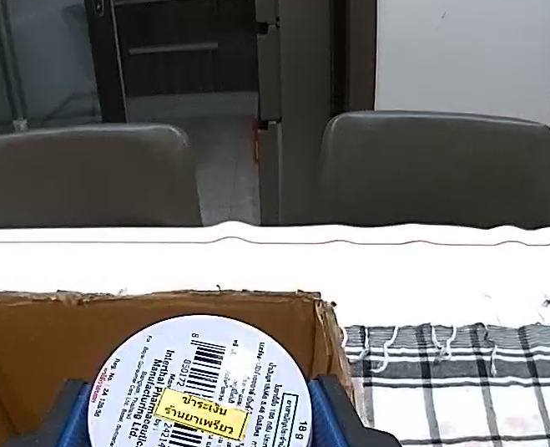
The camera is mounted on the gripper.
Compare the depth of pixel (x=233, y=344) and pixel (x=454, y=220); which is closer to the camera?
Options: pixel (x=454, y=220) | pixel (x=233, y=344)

pixel (x=233, y=344)

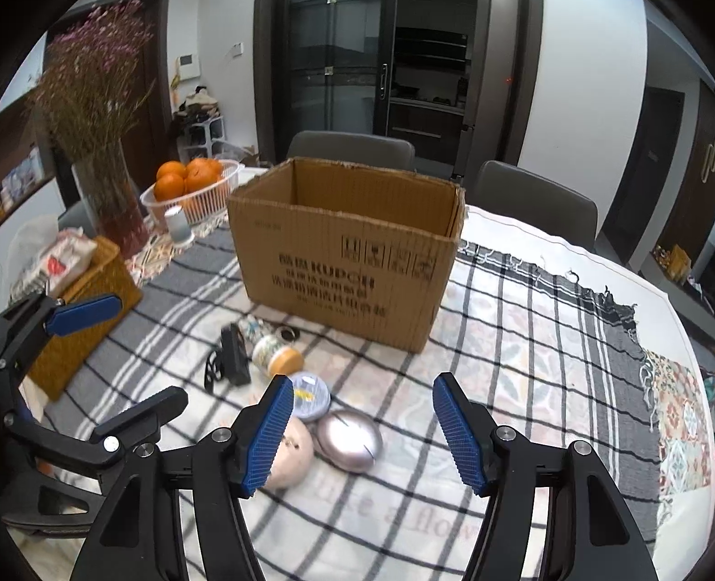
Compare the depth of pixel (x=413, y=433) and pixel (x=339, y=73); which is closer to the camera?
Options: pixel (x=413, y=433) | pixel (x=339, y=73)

pixel (x=413, y=433)

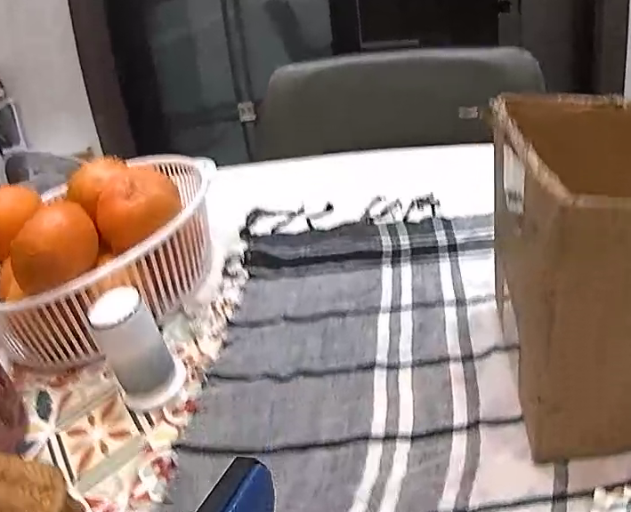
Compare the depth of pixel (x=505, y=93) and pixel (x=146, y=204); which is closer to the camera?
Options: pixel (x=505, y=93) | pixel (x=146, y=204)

pixel (x=146, y=204)

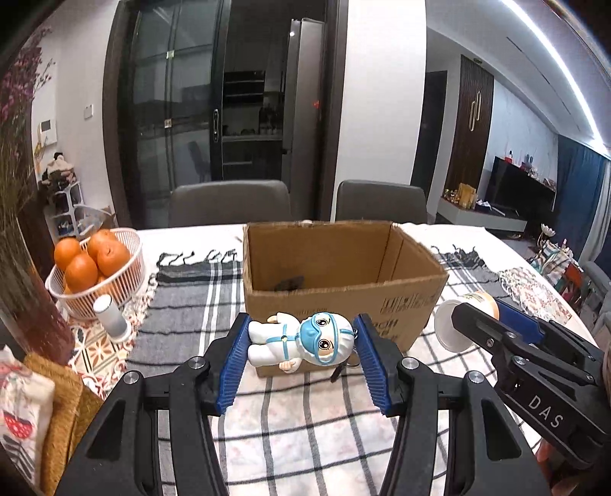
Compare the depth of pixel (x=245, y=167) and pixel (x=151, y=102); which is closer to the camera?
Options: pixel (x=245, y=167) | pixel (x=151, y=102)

pixel (x=151, y=102)

